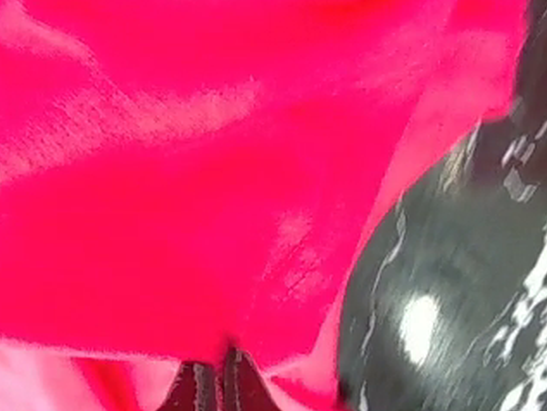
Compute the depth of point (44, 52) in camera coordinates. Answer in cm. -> 17.9 cm.
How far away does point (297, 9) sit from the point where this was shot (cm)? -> 18.4 cm.
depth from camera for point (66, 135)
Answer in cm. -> 18.2 cm.
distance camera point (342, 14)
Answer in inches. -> 7.3 in.
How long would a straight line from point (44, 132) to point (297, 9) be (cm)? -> 7.5 cm.
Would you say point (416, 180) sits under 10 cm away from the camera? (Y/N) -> N.
